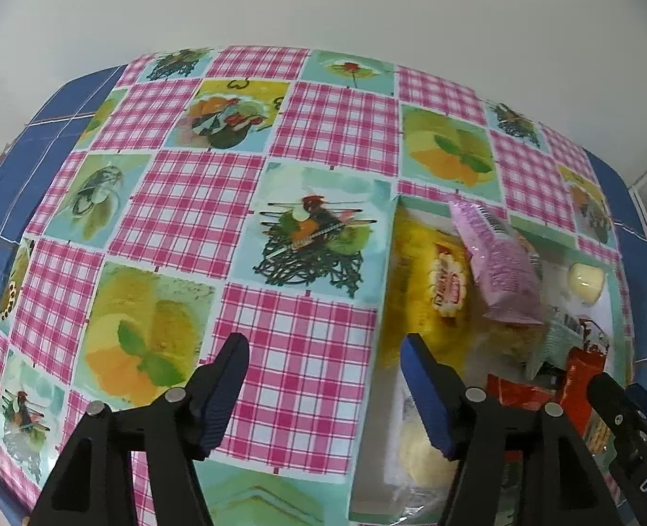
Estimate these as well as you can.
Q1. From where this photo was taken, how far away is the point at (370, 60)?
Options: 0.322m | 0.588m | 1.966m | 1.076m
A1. 0.322m

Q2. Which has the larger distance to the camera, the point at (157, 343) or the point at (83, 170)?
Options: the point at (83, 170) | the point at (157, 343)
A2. the point at (83, 170)

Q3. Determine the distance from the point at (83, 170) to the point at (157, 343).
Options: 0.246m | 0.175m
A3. 0.246m

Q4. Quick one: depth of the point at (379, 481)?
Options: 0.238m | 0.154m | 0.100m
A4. 0.154m

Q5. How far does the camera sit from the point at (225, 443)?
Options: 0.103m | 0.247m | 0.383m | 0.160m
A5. 0.160m

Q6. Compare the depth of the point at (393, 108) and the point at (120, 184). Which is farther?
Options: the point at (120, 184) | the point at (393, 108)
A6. the point at (393, 108)

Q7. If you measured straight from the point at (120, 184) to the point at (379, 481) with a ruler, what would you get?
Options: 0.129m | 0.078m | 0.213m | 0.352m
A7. 0.352m

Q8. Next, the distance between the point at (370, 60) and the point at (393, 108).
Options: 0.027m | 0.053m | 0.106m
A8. 0.106m

